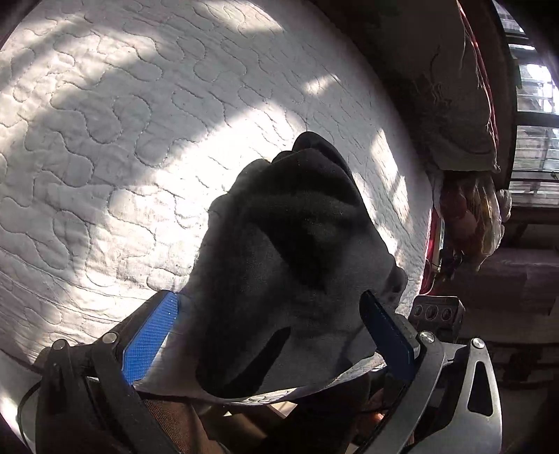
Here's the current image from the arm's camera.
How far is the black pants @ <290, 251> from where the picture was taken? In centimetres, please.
11.7 cm.
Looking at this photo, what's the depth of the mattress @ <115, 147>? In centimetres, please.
7.4 cm.
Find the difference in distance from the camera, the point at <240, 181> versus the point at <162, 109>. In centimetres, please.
3.2 cm.
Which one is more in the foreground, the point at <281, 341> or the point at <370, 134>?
The point at <281, 341>.
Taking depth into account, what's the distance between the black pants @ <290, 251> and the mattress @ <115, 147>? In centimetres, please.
10.4 cm.
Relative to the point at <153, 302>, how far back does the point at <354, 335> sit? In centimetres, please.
6.6 cm.
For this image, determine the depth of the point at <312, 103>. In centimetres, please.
15.7 cm.
